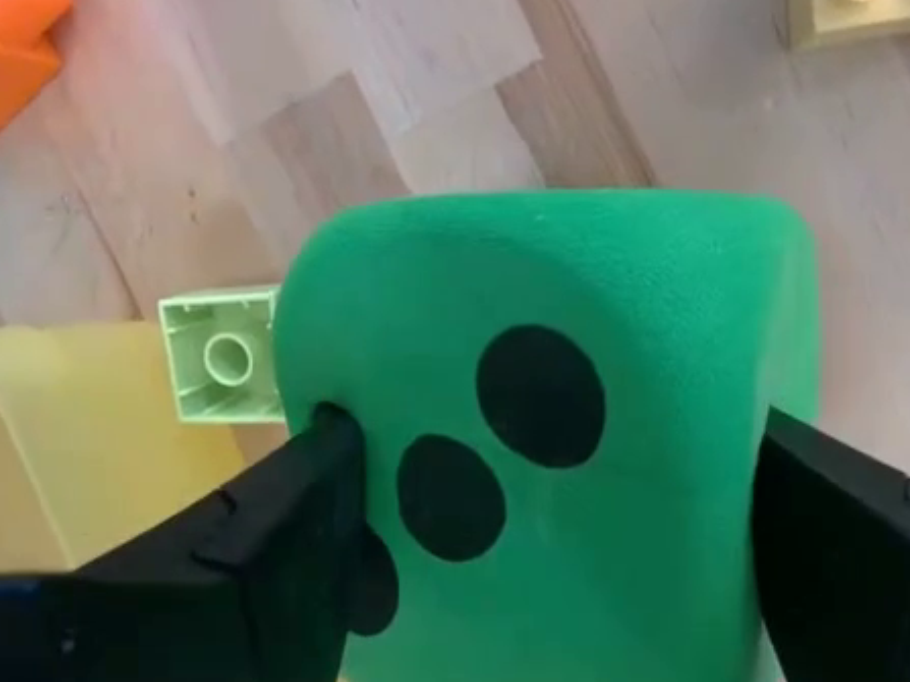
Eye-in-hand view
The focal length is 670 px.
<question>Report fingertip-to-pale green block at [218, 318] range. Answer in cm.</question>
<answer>7.9 cm</answer>
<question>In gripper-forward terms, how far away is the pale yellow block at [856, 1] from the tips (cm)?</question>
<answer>2.9 cm</answer>
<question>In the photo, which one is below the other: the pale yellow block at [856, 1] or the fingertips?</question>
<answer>the fingertips</answer>
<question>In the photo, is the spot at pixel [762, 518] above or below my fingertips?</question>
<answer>below</answer>
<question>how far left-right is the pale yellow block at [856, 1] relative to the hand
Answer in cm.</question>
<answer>right: 5.1 cm</answer>
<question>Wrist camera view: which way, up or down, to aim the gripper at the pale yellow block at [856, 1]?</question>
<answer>up</answer>
